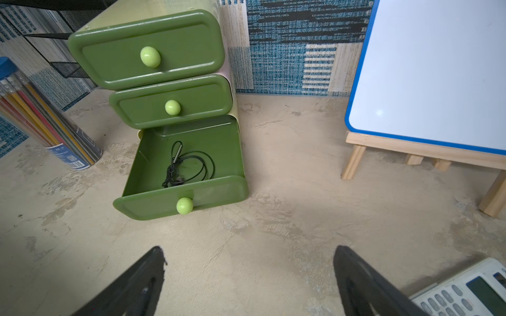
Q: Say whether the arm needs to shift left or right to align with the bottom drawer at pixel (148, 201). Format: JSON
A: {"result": "left"}
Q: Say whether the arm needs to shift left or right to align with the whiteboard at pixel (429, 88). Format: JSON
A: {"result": "right"}
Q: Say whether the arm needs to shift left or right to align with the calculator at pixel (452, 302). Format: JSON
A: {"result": "right"}
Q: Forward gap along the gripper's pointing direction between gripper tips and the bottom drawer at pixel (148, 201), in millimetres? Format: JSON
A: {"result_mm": 147}
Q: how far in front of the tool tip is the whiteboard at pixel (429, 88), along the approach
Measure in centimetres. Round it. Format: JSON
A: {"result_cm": 16}
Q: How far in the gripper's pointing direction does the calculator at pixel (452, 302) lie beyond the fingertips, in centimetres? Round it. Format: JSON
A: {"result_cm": 4}
